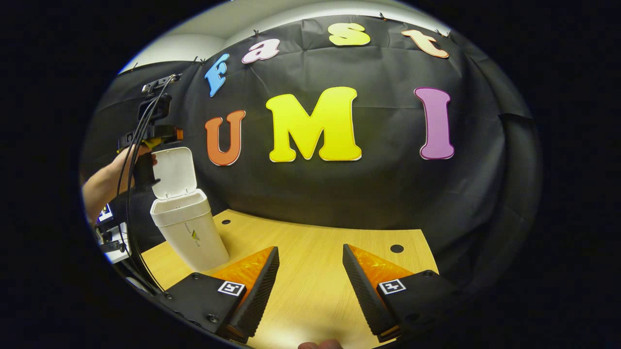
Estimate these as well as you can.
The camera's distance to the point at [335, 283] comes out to 0.350 m.
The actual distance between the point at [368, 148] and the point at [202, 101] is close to 0.999 m.
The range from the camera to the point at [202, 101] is 0.673 m.
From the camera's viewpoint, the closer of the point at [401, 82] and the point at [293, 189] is the point at [401, 82].
